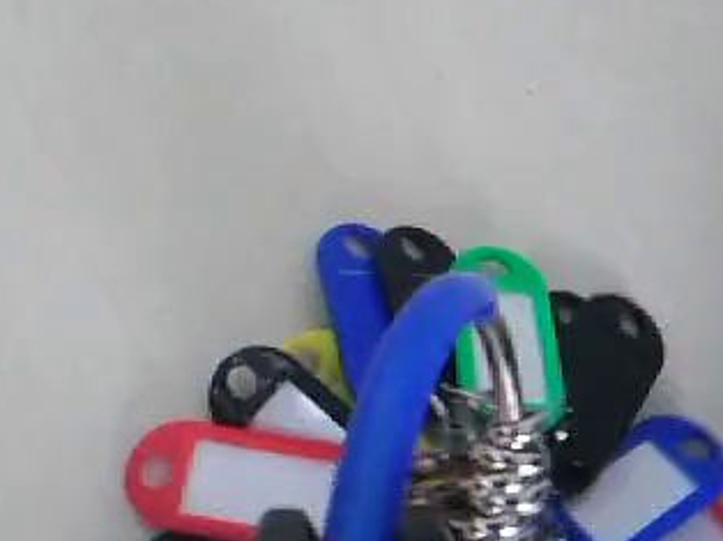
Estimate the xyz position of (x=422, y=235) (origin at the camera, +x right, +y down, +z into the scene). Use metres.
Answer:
(0.013, -0.007, 0.238)

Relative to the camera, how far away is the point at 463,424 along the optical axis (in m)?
0.208

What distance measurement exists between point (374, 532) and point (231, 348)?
135 mm

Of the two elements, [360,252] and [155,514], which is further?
[360,252]

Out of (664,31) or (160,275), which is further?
(664,31)

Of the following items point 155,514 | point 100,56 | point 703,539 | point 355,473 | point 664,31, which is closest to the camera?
point 355,473

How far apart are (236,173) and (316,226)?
0.021 m

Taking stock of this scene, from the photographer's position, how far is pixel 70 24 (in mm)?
257

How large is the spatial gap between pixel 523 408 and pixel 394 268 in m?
0.042

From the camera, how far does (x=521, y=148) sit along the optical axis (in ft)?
0.896

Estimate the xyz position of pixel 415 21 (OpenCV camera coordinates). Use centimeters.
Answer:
(1.3, -6.1, 27.9)

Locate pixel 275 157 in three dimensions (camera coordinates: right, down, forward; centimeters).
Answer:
(-2.0, -2.6, 25.7)

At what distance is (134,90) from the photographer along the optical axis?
0.255 meters

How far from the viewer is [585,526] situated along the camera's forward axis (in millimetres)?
221

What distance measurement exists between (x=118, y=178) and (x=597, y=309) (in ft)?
0.350

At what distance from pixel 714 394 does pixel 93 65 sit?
159mm

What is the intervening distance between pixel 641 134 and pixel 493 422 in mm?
106

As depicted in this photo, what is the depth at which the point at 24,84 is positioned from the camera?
0.817ft

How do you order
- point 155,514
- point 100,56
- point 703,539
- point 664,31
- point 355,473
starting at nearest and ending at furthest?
1. point 355,473
2. point 155,514
3. point 703,539
4. point 100,56
5. point 664,31

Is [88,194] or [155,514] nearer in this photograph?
[155,514]

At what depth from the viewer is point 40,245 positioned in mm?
237

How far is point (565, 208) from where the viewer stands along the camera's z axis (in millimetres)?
270

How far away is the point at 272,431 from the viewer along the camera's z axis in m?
0.220
